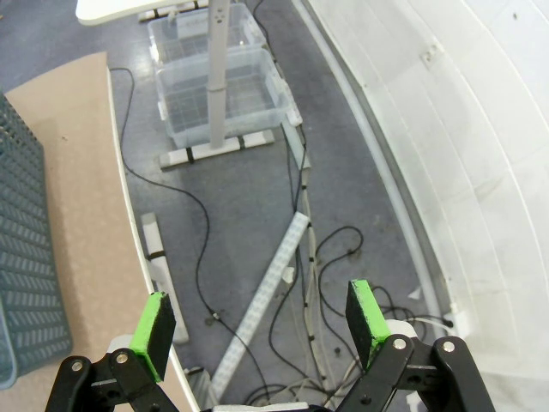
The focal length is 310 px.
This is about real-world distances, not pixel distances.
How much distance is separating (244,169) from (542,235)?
1.177m

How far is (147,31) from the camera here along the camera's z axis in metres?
1.468

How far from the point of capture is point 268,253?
124.9 centimetres

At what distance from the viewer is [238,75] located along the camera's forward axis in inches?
57.60

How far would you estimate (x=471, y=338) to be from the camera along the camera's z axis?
3.635ft

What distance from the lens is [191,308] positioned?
3.777ft

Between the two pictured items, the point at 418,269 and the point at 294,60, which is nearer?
the point at 418,269

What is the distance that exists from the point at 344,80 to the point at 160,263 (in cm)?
127.8

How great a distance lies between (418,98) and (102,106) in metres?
1.155

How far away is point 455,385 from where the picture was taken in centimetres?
6.9

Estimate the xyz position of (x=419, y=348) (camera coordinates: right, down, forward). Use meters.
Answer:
(0.048, 0.044, 0.090)

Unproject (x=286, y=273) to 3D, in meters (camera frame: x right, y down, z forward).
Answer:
(0.047, 0.237, 1.238)

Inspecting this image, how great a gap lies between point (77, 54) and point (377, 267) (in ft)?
6.411

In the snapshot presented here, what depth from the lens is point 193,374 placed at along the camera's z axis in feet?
3.527

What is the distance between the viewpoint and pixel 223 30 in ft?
2.186

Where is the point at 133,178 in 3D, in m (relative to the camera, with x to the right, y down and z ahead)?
(-0.607, -0.156, 1.248)

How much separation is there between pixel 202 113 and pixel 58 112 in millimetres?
1059

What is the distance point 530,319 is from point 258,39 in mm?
1701

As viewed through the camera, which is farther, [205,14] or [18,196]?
[205,14]

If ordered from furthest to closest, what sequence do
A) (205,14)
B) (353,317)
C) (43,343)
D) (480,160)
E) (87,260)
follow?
(205,14) → (480,160) → (87,260) → (43,343) → (353,317)

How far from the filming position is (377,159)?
143.5 centimetres

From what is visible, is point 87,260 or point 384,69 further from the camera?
point 384,69

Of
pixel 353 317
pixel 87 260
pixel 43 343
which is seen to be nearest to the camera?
pixel 353 317
